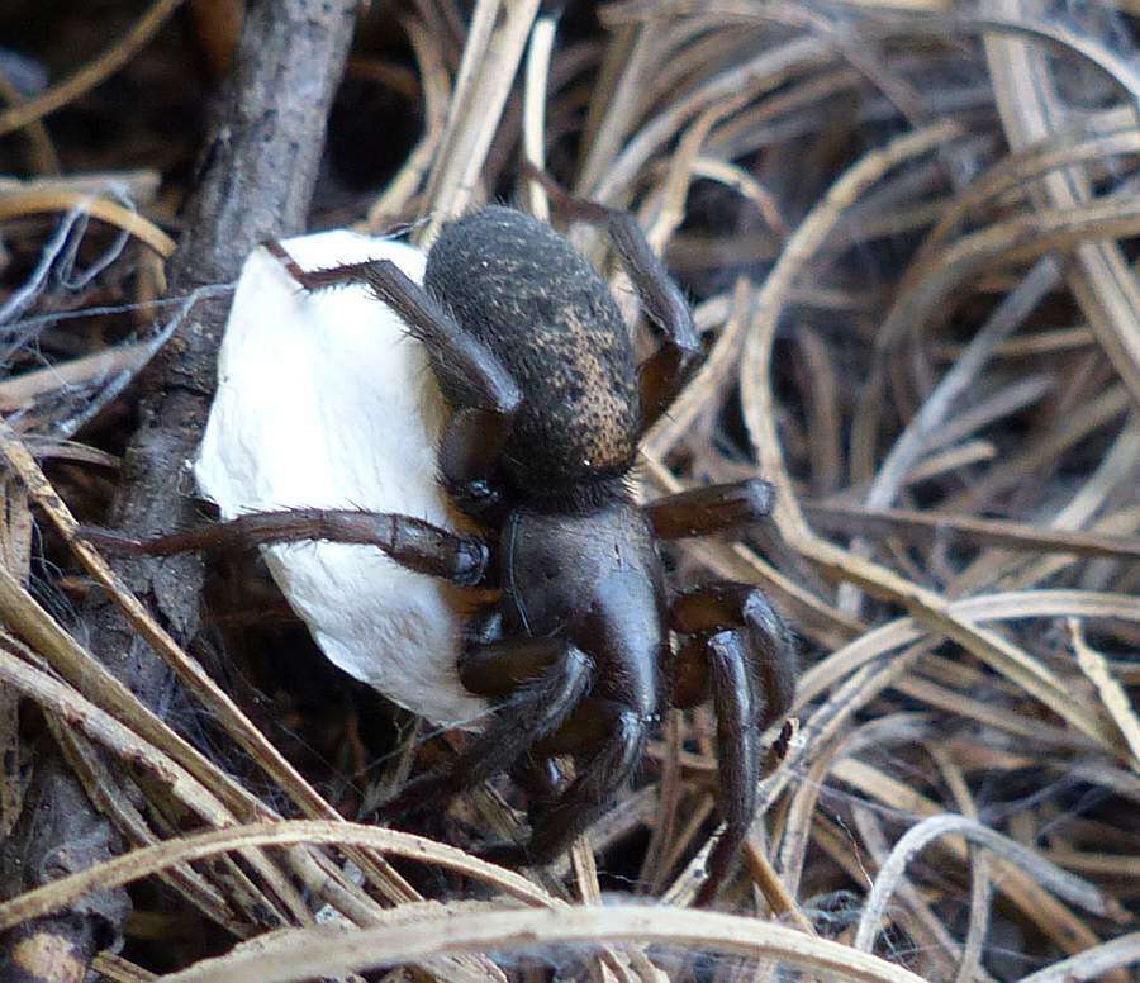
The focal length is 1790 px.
Query: Looking at this photo, what's the depth of the white egg sac?
Result: 59 mm
Query: Looking at this photo, what's the depth of the spider near 560,527?
Result: 62 mm
Query: Looking at this photo, what's the depth of the surface at 455,555?
Result: 60 mm
Query: Looking at this photo, what's the depth of the surface at 544,663?
Result: 58 mm
